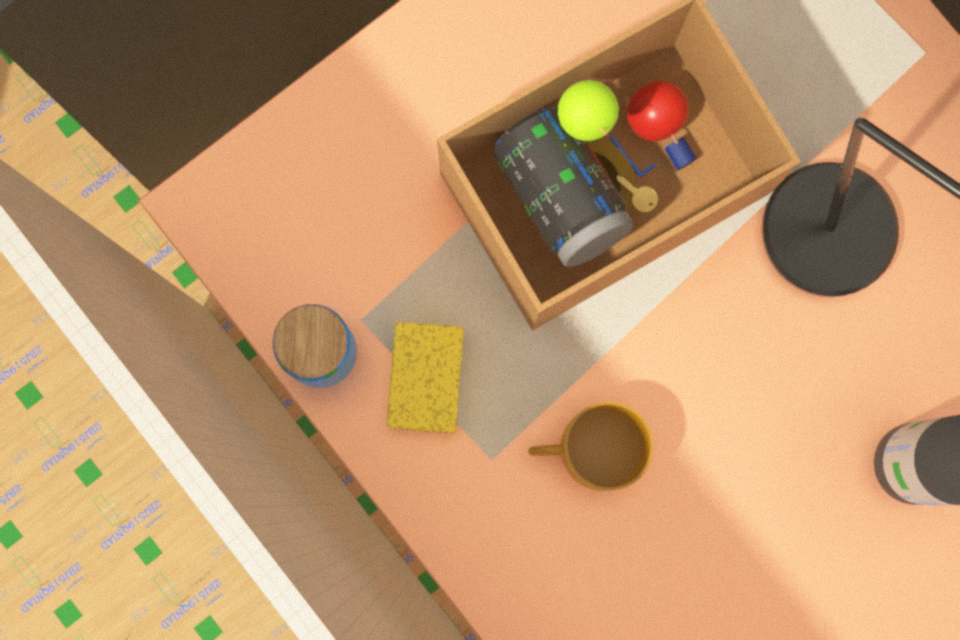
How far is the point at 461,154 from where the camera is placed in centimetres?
166.7

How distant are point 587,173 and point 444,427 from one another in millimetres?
307

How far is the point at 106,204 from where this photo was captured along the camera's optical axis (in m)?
2.514

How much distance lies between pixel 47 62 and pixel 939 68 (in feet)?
3.239

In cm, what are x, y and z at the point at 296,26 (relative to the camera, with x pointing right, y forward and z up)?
(-25.7, 221.5, 41.1)

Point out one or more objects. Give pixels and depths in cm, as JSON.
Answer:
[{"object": "jar", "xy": [314, 346], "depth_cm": 159.1}, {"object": "key", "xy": [641, 196], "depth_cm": 167.3}]

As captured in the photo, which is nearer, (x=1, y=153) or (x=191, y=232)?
(x=191, y=232)

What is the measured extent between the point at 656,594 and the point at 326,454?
90.0 cm

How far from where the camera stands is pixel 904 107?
1746mm

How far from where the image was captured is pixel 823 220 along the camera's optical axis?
1.711 m

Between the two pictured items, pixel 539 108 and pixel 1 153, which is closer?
pixel 539 108

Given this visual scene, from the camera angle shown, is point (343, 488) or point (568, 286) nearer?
point (568, 286)

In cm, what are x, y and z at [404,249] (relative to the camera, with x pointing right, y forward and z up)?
(-8.2, 172.5, 7.7)

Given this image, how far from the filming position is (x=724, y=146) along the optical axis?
173.4cm

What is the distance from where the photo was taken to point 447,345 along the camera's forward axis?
1.672 metres

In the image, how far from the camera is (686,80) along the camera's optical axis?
1.742m

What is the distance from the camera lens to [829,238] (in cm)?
170.8

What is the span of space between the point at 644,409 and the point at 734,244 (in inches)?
8.13
